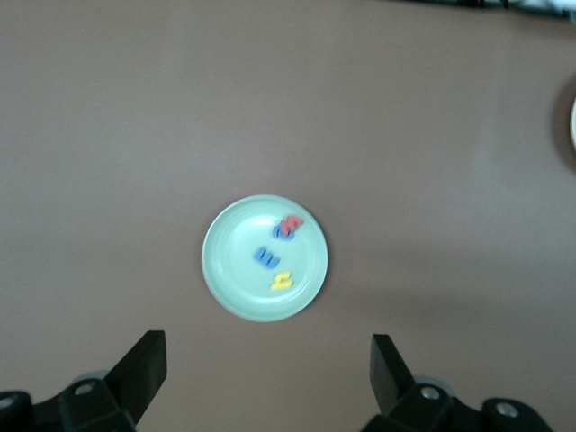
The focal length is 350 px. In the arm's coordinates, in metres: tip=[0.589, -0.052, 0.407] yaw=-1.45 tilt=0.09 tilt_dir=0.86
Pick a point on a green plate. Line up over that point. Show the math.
Green plate: pixel (226, 278)
Where the gripper would land: (300, 252)
Error right in the picture ≈ -0.123 m
Error up in the picture ≈ -0.041 m
Picture right, in the arm's axes = (cos(yaw), sin(yaw)) = (cos(-1.45), sin(-1.45)) = (0.121, -0.993)
Picture up, in the arm's axes = (-sin(yaw), cos(yaw)) = (0.993, 0.121)
Move = error right * picture right + error up * picture up = -0.123 * (0.121, -0.993) + (-0.041) * (0.993, 0.121) = (-0.056, 0.117) m
Goal = tip + move = (0.589, -0.052) + (-0.056, 0.117) = (0.533, 0.065) m
Length of the move = sqrt((-0.056)^2 + 0.117^2) = 0.130 m
Lined up before moving (within 0.02 m)? 0.130 >= 0.02, so no
